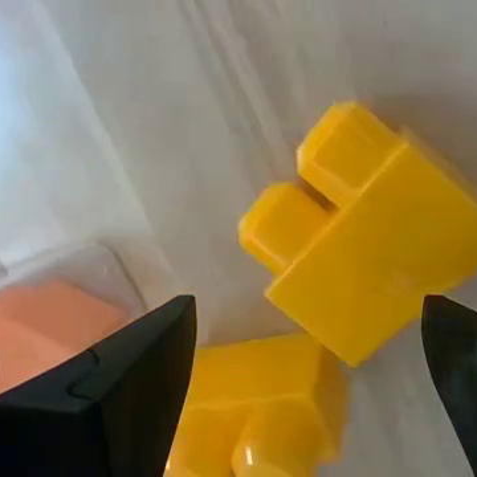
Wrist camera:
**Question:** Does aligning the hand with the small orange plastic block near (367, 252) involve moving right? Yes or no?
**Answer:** Yes

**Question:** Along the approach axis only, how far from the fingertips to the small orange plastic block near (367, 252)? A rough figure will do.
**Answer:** About 1 centimetre

